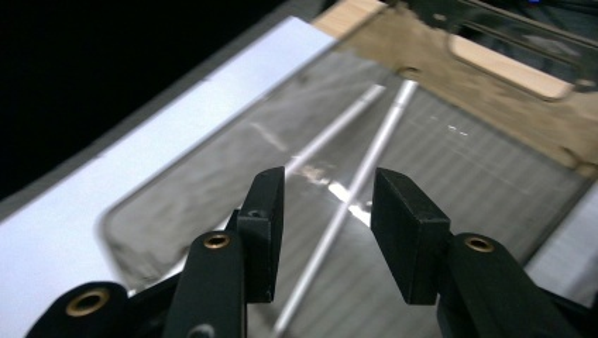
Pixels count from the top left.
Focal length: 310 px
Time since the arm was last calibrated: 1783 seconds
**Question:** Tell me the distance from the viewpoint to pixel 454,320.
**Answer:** ~0.059 m.

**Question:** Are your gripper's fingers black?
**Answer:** Yes, they're black.

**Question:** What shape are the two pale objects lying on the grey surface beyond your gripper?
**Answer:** They are long, thin and straight, like rods or strips.

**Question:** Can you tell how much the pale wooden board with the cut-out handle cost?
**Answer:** No, I can't tell its price from the photo.

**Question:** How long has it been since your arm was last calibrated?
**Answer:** It has been 1783 seconds since my arm was last calibrated.

